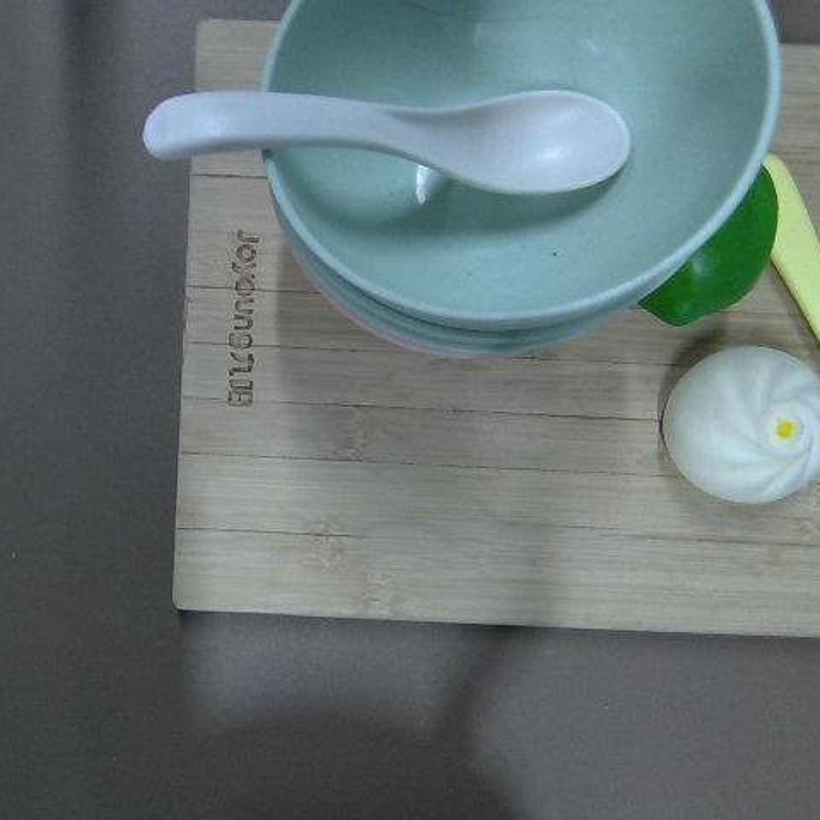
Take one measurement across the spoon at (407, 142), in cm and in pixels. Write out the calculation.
Physical span ≈ 15.1 cm
Edges: (144, 142), (631, 142)
Apparent span = 631 − 144 = 487 px
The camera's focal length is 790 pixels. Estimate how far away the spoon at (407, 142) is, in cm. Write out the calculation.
Depth = focal length × physical span ÷ apparent span = 790 × 15.1 ÷ 487 = 24.5 cm
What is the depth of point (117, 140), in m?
0.328
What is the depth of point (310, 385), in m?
0.318
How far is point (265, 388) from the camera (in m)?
0.318
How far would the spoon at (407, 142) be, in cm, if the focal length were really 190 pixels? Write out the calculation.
Depth = focal length × physical span ÷ apparent span = 190 × 15.1 ÷ 487 = 5.9 cm
